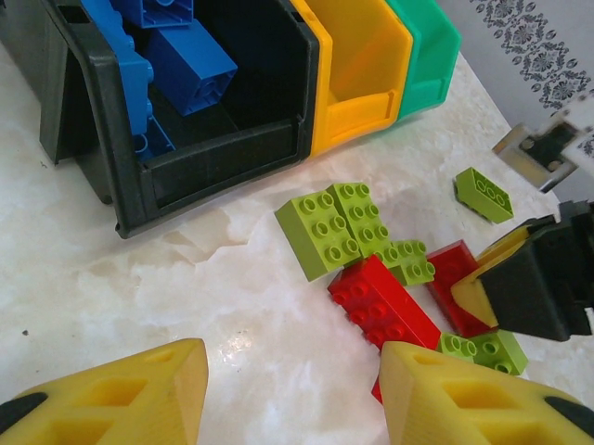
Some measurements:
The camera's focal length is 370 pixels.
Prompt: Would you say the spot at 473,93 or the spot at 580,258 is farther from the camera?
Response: Of the spot at 473,93 and the spot at 580,258, the one farther from the camera is the spot at 473,93.

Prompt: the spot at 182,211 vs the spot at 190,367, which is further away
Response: Depth comparison of the spot at 182,211 and the spot at 190,367: the farther is the spot at 182,211.

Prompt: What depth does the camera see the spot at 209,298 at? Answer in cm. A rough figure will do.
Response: The spot at 209,298 lies at roughly 18 centimeters from the camera.

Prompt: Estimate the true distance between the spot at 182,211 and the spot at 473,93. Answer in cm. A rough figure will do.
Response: The distance separating the spot at 182,211 and the spot at 473,93 is roughly 55 centimeters.

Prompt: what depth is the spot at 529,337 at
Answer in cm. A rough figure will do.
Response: The scene depth at the spot at 529,337 is 33 centimeters.

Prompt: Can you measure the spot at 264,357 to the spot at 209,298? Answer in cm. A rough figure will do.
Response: The distance from the spot at 264,357 to the spot at 209,298 is 4 centimeters.

